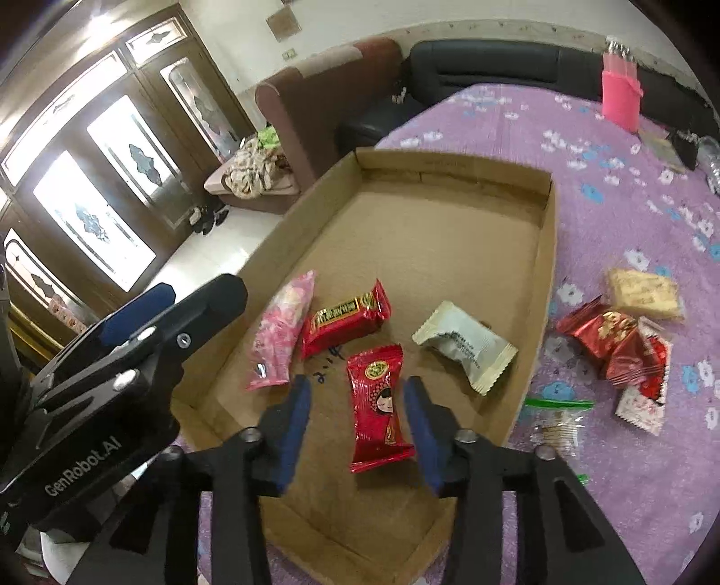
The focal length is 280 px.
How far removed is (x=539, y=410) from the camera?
0.122 m

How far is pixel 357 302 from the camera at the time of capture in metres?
0.174

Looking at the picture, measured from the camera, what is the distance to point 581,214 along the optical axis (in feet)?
0.581

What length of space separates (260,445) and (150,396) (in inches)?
1.40

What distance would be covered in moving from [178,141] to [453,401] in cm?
318.3

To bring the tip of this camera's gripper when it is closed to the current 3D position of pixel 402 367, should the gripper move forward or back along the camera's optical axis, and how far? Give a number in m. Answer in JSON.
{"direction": "forward", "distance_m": 0.032}

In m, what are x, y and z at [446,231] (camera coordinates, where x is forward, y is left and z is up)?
(0.210, -0.074, 0.065)

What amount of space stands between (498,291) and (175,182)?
3.110 metres

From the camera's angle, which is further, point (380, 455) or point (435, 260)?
point (435, 260)

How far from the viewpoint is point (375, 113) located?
3.627 ft

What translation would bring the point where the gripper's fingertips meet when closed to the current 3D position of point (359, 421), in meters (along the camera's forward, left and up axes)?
(0.005, -0.001, -0.020)

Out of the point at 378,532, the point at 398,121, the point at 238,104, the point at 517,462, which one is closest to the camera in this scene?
the point at 517,462

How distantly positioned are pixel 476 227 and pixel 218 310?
0.197 meters

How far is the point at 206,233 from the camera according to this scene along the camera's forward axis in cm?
236.6

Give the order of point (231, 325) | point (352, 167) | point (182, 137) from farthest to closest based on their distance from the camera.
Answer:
point (182, 137)
point (352, 167)
point (231, 325)

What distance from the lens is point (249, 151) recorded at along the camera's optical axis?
74.75 inches

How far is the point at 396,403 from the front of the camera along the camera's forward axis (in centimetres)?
15.1

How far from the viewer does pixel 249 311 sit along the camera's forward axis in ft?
0.725

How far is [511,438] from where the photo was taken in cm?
12.1

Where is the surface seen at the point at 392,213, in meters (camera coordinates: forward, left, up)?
(0.241, -0.034, 0.089)

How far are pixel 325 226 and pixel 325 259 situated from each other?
0.046 metres

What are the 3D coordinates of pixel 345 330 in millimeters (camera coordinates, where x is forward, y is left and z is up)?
(173, 6, -12)

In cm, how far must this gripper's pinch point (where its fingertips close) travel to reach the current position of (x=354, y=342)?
5.4

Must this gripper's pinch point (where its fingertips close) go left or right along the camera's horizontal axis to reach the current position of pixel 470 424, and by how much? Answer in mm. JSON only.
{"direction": "right", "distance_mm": 61}

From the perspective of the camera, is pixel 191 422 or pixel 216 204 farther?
pixel 216 204

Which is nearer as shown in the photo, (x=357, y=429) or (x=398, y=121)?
(x=357, y=429)

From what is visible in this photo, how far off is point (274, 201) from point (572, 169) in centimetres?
177.5
